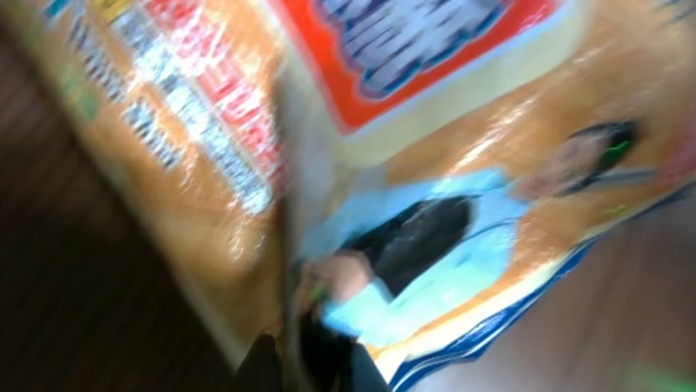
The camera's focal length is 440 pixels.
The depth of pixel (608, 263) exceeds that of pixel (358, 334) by three inches.
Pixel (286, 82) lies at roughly four inches from the camera.
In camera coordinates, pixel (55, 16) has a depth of three inches.
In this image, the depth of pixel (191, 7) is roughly four inches.
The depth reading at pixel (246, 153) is four inches.
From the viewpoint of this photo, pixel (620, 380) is seven inches away.
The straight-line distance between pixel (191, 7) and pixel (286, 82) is one inch.
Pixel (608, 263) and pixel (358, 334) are five inches apart.
